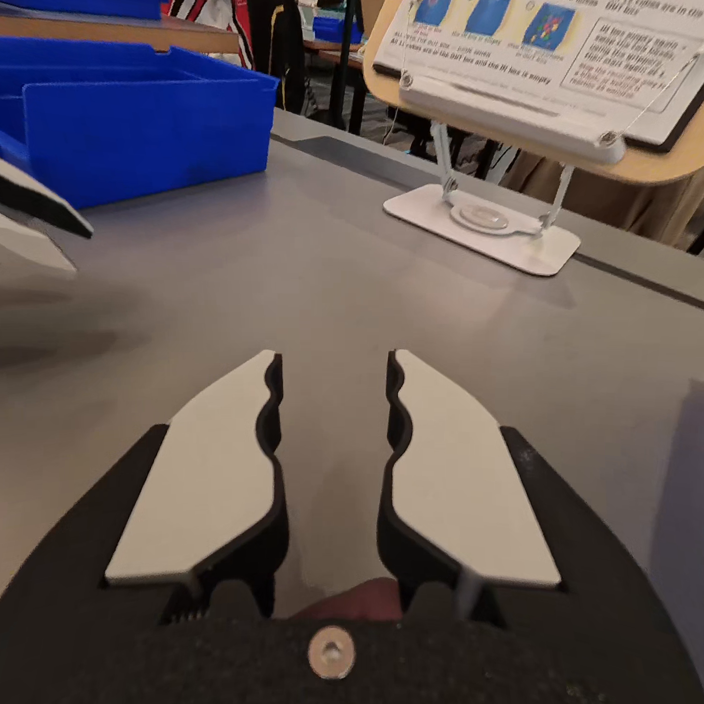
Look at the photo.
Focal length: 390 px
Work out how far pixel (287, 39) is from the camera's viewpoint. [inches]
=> 56
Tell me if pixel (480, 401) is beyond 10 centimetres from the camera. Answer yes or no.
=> Yes
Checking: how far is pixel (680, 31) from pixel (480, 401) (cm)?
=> 33
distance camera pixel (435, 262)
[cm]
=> 42
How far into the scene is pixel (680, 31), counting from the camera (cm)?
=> 33
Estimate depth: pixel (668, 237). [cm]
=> 146
